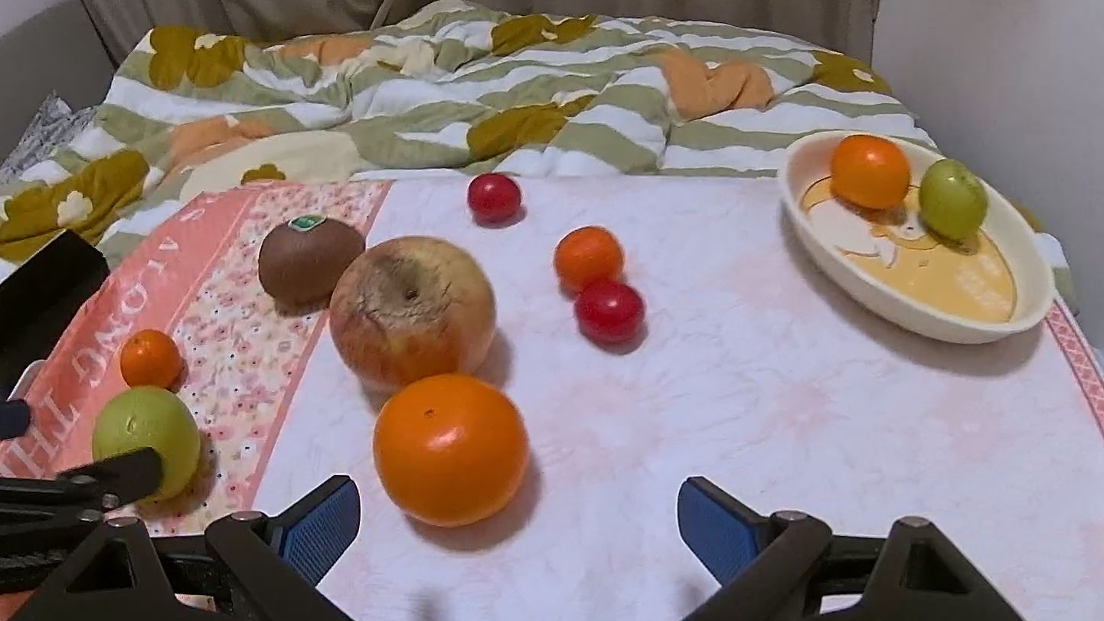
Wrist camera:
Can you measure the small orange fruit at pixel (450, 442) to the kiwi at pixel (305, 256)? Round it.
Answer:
0.16 meters
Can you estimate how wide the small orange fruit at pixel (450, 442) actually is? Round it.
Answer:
0.06 meters
